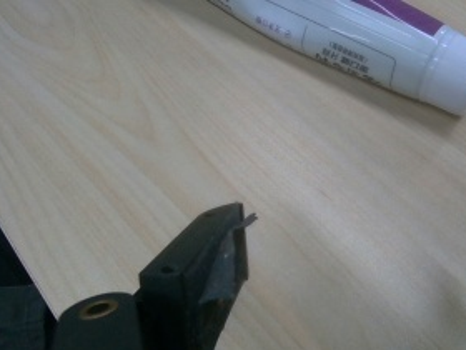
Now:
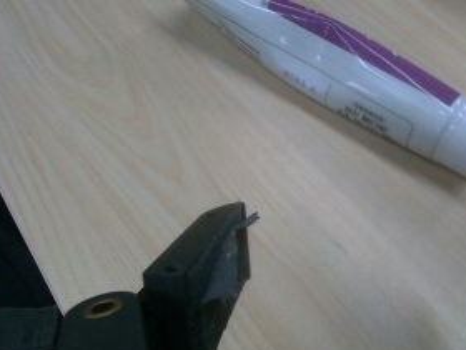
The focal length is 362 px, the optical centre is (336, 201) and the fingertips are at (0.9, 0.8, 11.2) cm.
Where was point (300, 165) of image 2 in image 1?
[279, 115]
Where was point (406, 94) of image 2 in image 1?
[385, 27]
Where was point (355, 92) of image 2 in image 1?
[332, 31]
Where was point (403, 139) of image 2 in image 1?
[386, 79]
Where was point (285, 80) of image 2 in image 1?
[257, 28]
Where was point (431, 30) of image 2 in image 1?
out of view
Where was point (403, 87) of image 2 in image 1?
[381, 20]
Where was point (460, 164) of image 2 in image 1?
[447, 101]
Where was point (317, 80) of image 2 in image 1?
[291, 23]
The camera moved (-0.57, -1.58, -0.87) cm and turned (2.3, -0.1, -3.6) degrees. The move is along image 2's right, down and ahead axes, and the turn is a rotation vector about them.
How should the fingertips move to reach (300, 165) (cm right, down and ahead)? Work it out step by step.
In image 1: (279, 115)
Lens distortion: small
With the camera's turn undone = (279, 115) rotated by (-2.3, 0.1, 3.6) degrees = (285, 127)
Disparity in y = 127 - 165 = -38 px
Pixels from centre = 127 - 201 = -74 px
Depth = (focal length * move down - pixels from centre * move ahead) / disparity = (362 * (-1.58) - (-74) * (-0.87)) / (-38) = (-571.96 - 64.38) / (-38) = -636.34 / (-38) = 16.7 cm
Right of the camera = (x - centre x) * depth / focal length = (300 - 336) * 16.7 / 362 = -1.7 cm
Down from the camera = (y - centre y) * depth / focal length = (165 - 201) * 16.7 / 362 = -1.7 cm
Offset = (right, down, depth) - fingertips = (-1.7, -1.7, 16.7) - (0.9, 0.8, 11.2) = (-2.6, -2.5, 5.5) cm
Between the fingers? no
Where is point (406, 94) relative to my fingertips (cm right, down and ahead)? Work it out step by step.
In image 1: (385, 27)
Lens distortion: small
With the camera's turn undone = (385, 27) rotated by (-2.3, 0.1, 3.6) degrees = (395, 48)
Disparity in y = 48 - 94 = -46 px
Pixels from centre = 48 - 201 = -153 px
Depth = (focal length * move down - pixels from centre * move ahead) / disparity = (362 * (-1.58) - (-153) * (-0.87)) / (-46) = (-571.96 - 133.11) / (-46) = -705.07 / (-46) = 15.3 cm
Right of the camera = (x - centre x) * depth / focal length = (406 - 336) * 15.3 / 362 = 3.0 cm
Down from the camera = (y - centre y) * depth / focal length = (94 - 201) * 15.3 / 362 = -4.5 cm
Offset = (right, down, depth) - fingertips = (3.0, -4.5, 15.3) - (0.9, 0.8, 11.2) = (2.1, -5.3, 4.1) cm
Between the fingers? no
